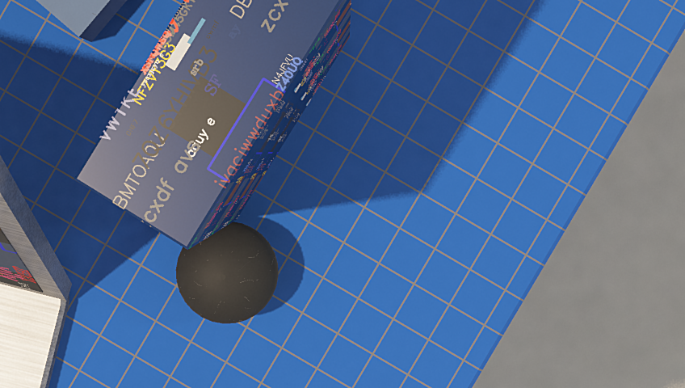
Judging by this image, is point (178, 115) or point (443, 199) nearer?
point (178, 115)

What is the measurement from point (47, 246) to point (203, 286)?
7.2 centimetres

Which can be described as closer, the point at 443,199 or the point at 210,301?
the point at 210,301

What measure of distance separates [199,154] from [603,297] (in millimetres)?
1166

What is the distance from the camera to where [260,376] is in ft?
2.034

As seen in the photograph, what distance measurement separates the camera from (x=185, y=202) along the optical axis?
0.424 m

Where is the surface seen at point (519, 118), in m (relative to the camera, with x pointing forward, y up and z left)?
(0.616, 0.033, -0.078)

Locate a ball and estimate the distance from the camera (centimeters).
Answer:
[228, 274], 57.5 centimeters

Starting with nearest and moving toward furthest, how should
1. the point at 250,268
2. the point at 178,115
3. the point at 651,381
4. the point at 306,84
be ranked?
the point at 178,115, the point at 306,84, the point at 250,268, the point at 651,381

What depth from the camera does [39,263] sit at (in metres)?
0.538

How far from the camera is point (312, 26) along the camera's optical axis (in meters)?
0.422

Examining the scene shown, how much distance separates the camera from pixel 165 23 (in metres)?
0.615

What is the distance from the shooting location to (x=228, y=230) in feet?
1.918

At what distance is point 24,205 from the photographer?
47.7 centimetres

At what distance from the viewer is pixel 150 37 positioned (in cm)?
61.5

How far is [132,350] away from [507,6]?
0.731ft

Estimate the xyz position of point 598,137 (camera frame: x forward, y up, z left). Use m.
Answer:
(0.616, 0.025, -0.112)

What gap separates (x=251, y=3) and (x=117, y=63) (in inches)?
8.13
